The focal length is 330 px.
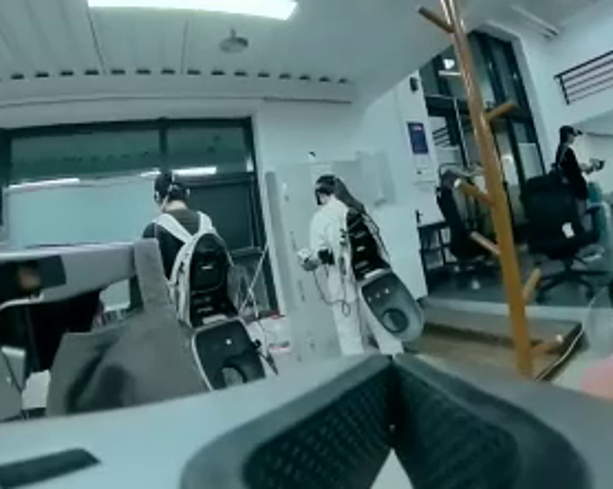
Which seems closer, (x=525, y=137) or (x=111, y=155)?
(x=111, y=155)

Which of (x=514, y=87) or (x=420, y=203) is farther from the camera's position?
(x=514, y=87)

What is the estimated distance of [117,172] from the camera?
3137 millimetres

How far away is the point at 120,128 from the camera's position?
3125mm

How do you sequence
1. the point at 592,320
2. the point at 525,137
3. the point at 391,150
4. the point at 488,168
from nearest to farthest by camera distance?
the point at 488,168, the point at 592,320, the point at 391,150, the point at 525,137

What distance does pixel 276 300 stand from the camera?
3.511m

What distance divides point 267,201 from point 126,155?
147.9 cm

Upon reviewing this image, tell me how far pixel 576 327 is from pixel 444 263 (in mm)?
2104

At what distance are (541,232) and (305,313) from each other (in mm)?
2071

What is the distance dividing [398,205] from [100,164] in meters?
3.020

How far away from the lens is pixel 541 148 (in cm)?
458.6

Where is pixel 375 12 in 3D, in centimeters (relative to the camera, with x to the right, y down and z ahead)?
(46.2, -181.1, 217.7)

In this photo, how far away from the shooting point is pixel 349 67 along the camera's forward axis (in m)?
3.073

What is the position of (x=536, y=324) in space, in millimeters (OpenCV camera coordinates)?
(1519, 604, 1902)

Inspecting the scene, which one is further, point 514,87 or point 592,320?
point 514,87

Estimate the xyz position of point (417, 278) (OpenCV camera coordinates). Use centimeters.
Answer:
(112.3, 37.2, 329.4)

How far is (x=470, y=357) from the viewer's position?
2070mm

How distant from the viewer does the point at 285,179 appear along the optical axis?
2.855 meters

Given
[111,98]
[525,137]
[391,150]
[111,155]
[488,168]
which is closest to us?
[488,168]

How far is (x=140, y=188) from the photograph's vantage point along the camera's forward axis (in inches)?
125.10

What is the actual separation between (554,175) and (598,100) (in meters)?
3.863

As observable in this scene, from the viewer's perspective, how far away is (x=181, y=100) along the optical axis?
2.940 metres

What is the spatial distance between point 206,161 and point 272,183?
86.8 cm
